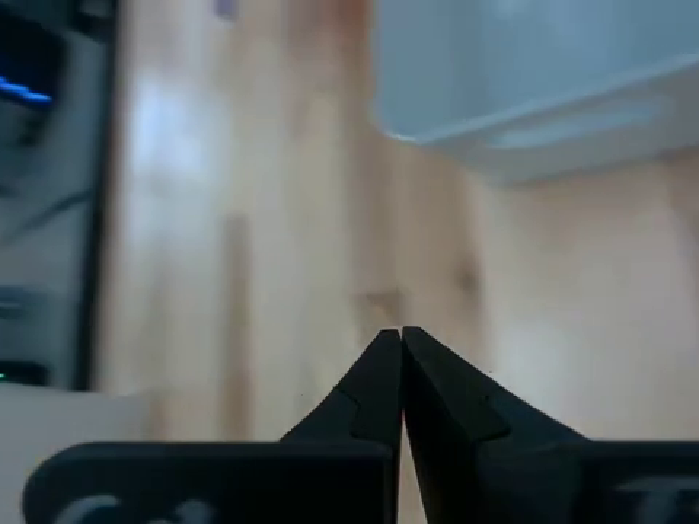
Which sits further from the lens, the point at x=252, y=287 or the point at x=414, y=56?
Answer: point at x=252, y=287
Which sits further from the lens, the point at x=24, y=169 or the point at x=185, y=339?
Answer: point at x=24, y=169
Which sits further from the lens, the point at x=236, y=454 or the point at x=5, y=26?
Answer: point at x=5, y=26
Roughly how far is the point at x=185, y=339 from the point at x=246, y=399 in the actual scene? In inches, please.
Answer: 3.4
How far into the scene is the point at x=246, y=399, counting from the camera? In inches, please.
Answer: 12.7
